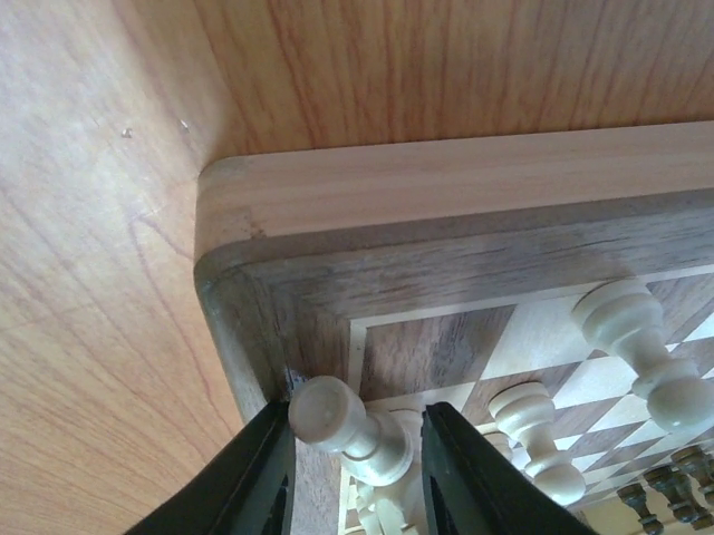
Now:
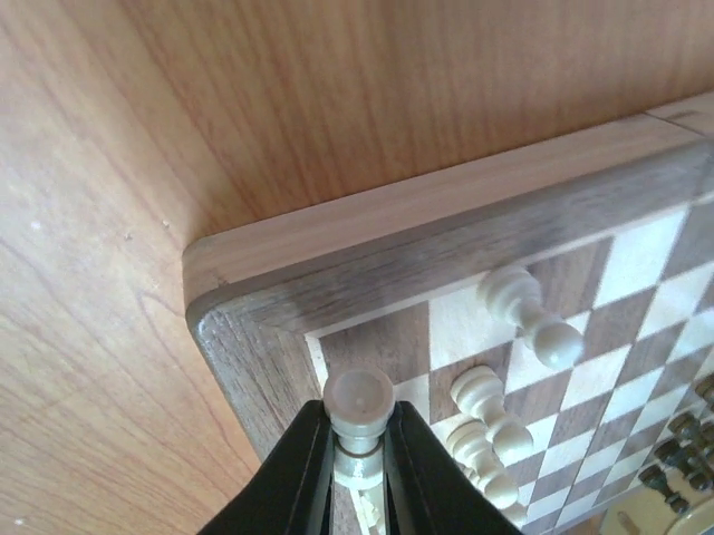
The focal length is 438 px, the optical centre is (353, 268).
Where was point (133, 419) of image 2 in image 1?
[102, 363]
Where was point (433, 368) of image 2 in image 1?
[483, 377]
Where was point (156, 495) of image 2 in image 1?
[119, 441]
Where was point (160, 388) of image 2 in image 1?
[141, 334]
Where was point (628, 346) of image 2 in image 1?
hidden
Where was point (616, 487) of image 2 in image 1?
[593, 497]
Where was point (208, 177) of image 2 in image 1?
[259, 68]
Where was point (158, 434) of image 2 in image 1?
[131, 382]
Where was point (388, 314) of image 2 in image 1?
[462, 313]
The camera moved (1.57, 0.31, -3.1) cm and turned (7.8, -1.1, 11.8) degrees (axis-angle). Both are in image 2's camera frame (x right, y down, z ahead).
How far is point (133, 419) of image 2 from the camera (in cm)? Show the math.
In image 1: (102, 363)
Lens distortion: small
Corrected for the turn = (102, 363) rotated by (-7.8, 1.1, -11.8) degrees = (133, 477)
Parallax in y = 477 - 419 = 58 px
Pixels from centre = 477 - 268 = 209 px
Depth = (focal length * move down - pixels from centre * move ahead) / parallax = (438 * 0.31 - 209 * (-3.1)) / 58 = (135.78 - (-647.9)) / 58 = 783.68 / 58 = 13.5 cm
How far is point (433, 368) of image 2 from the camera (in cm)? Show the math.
In image 1: (483, 377)
Lens distortion: small
Corrected for the turn = (483, 377) rotated by (-7.8, 1.1, -11.8) degrees = (524, 412)
Parallax in x = 524 - 433 = 91 px
Pixels from centre = 524 - 353 = 171 px
Depth = (focal length * move right - pixels from centre * move ahead) / parallax = (438 * 1.57 - 171 * (-3.1)) / 91 = (687.66 - (-530.1)) / 91 = 1217.76 / 91 = 13.4 cm
